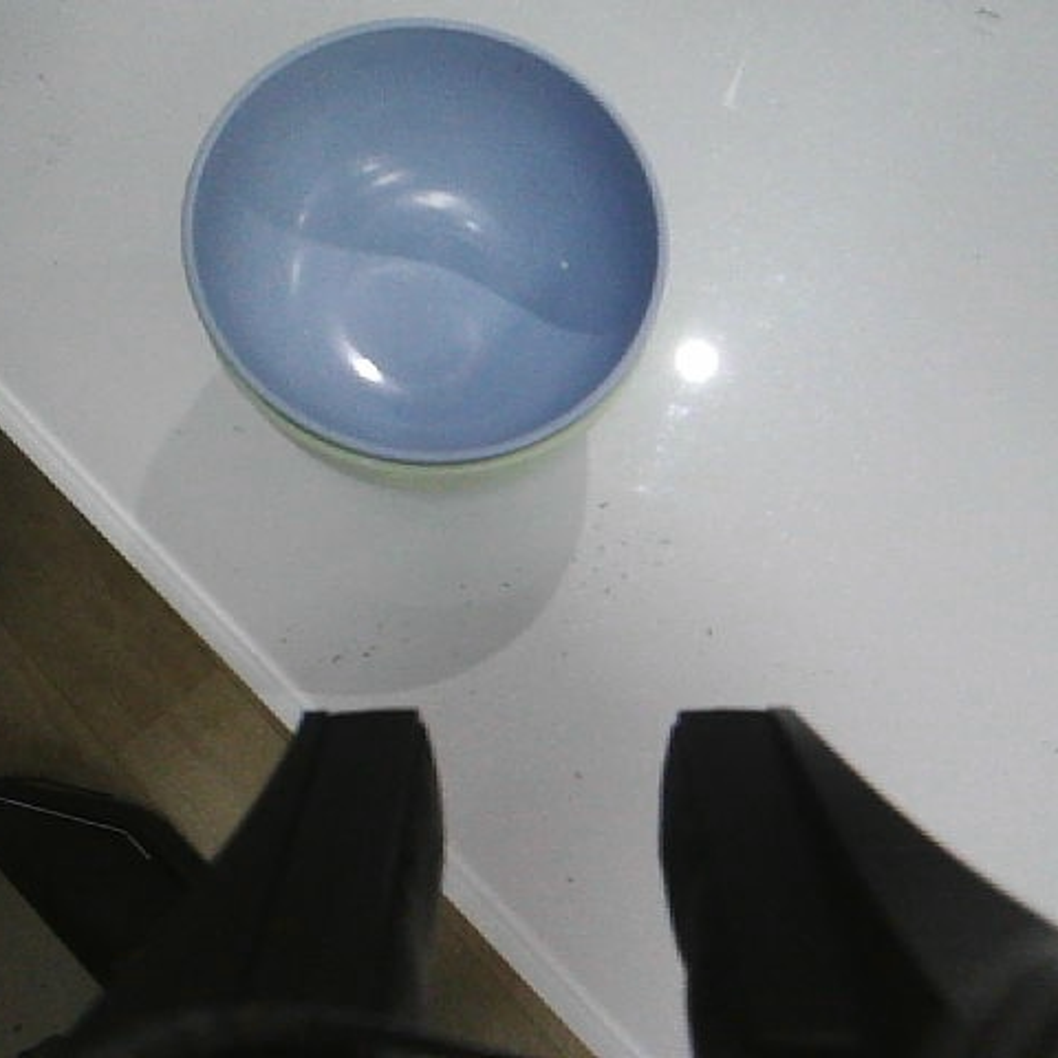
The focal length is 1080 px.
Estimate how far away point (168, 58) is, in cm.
41.8
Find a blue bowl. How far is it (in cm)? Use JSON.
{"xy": [424, 225], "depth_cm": 36.1}
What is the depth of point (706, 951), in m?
0.093
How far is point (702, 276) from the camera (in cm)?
39.5
